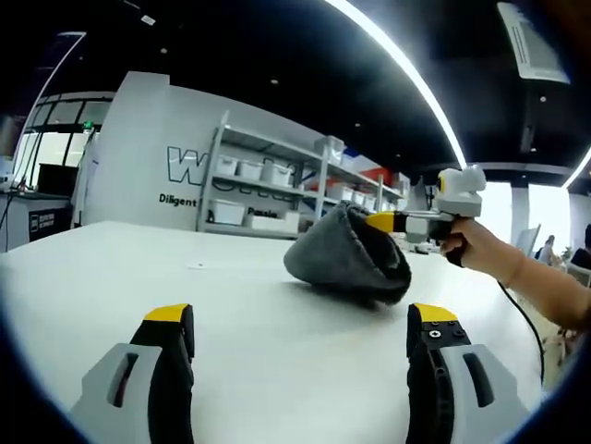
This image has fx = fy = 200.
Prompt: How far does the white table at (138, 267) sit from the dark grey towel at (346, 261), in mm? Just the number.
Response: 367

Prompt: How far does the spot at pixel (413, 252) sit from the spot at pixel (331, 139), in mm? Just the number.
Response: 2160

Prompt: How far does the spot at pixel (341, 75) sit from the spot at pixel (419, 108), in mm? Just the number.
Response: 1466

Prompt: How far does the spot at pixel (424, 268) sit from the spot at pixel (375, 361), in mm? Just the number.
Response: 735

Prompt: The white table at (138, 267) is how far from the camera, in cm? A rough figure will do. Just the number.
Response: 27

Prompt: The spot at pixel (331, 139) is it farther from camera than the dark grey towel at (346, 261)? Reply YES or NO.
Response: YES.

